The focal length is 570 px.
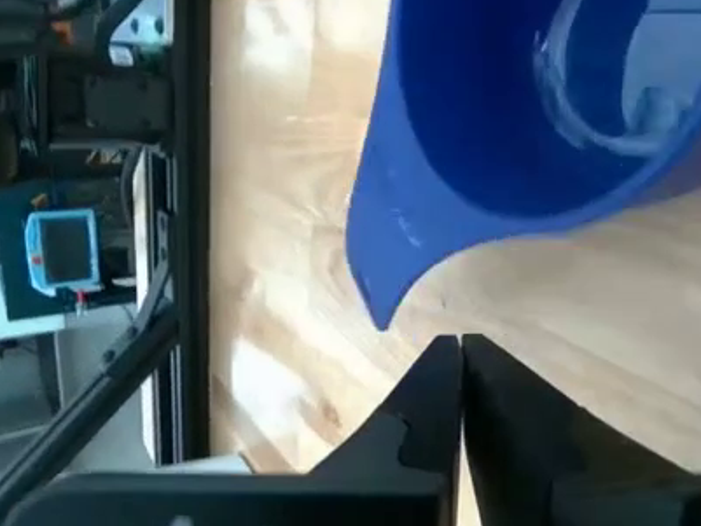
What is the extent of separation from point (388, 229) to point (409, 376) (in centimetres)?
5.8

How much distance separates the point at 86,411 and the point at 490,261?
29.3cm

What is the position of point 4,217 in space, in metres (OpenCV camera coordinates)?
(-1.219, -0.162, 2.109)

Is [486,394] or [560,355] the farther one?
[560,355]

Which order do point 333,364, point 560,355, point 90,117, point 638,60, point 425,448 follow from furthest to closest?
point 90,117, point 333,364, point 560,355, point 638,60, point 425,448

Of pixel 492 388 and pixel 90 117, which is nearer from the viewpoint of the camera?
pixel 492 388

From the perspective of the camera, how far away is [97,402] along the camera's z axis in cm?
35.9

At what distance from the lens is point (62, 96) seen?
30.1 cm

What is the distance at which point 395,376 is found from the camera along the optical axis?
21.3 centimetres

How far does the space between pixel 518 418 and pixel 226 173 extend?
0.938ft

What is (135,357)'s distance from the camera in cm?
36.4

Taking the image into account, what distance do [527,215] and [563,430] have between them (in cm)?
4.7

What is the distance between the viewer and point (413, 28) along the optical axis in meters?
0.120

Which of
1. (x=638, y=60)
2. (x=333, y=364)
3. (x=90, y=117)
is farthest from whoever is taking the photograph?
(x=90, y=117)

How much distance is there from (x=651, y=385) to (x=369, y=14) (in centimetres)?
15.3

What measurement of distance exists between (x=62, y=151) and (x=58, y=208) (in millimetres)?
2083

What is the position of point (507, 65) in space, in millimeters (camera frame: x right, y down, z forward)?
(37, -47, 130)

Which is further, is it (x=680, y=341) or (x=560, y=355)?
(x=560, y=355)

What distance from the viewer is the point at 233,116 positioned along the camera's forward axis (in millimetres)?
315

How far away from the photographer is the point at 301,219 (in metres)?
0.262

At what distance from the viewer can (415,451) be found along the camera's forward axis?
6.1 centimetres

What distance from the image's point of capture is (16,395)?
463.4cm

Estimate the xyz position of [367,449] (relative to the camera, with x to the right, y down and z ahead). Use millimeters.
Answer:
(2, 20, 62)
